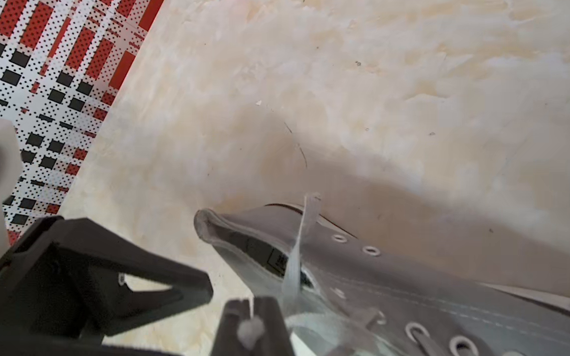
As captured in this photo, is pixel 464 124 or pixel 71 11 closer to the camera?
pixel 464 124

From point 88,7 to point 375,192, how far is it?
53.4 centimetres

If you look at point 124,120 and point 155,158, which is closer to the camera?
point 155,158

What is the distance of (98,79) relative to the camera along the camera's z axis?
54.9 cm

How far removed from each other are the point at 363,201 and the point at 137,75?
0.414 metres

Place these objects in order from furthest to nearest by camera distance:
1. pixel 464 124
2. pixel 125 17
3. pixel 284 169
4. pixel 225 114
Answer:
pixel 125 17 → pixel 225 114 → pixel 284 169 → pixel 464 124

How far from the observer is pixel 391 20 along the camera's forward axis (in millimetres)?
250

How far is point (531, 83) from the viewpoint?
0.632ft

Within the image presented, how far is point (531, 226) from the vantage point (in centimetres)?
18.1

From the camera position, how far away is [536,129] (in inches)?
7.37

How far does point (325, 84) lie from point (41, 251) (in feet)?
0.713

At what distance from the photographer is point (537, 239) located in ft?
0.586

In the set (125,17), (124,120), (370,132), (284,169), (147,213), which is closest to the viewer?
(370,132)

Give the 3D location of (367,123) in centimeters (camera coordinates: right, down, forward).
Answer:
(5.7, -3.7, 24.3)

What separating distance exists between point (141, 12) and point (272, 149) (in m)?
0.438

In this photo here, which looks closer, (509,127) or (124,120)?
(509,127)

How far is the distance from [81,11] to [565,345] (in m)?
0.632

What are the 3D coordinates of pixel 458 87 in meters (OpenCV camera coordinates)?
(0.104, -0.053, 0.213)

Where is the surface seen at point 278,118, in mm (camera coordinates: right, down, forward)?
(-7, -50, 292)

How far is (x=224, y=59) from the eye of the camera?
1.187 feet

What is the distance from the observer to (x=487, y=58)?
0.208 m

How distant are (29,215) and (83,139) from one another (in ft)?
0.518

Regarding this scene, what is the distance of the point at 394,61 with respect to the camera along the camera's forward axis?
242 mm
